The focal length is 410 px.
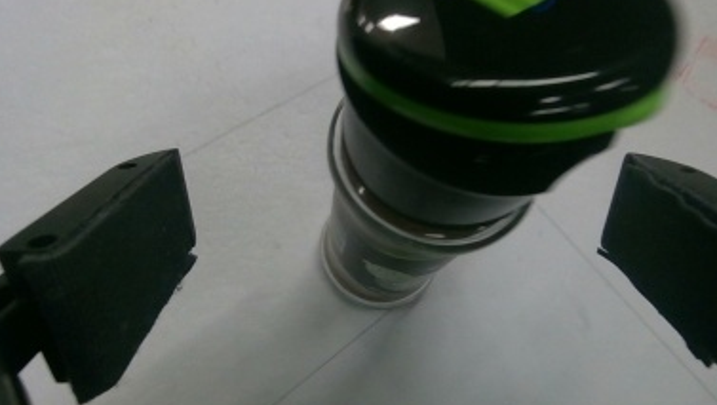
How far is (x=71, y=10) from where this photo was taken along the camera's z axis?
178mm

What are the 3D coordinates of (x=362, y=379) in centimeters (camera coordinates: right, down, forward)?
(0.1, 5.7, 13.3)

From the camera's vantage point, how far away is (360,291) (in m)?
0.13

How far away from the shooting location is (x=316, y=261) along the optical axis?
147 millimetres

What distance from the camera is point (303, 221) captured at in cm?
15.2

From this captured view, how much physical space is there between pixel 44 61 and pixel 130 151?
0.06 m

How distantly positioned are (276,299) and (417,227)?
0.08 m

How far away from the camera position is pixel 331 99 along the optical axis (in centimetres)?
17.4

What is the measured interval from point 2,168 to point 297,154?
0.10 metres

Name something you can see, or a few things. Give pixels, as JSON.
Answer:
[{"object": "small glass jar", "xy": [398, 251]}]

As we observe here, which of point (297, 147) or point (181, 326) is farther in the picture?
point (297, 147)

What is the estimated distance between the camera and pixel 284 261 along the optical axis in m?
0.15

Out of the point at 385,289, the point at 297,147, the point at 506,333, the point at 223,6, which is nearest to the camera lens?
the point at 385,289

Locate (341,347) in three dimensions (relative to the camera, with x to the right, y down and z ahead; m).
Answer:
(-0.006, 0.048, 0.137)

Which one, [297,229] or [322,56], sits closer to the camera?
[297,229]

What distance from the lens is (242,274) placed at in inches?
5.61

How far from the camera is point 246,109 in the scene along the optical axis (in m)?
0.17

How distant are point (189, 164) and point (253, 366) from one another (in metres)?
0.08
